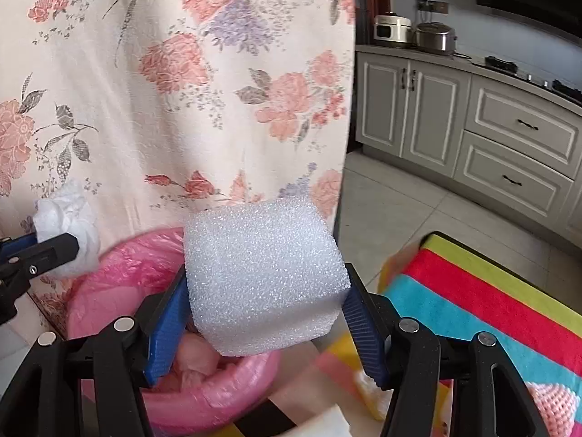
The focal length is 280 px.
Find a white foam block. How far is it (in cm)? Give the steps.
Pixel: (266, 278)
Edge pixels: (188, 289), (344, 261)
Size in pixels = √((344 - 188)² + (289 - 261)²) = 158 px
Physical size ≈ 6.3 cm
Distance = focal length × physical size / size in pixels = 280 × 6.3 / 158 = 11.2 cm
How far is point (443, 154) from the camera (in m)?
1.408
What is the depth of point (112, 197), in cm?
31.9
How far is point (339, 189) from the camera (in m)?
0.601
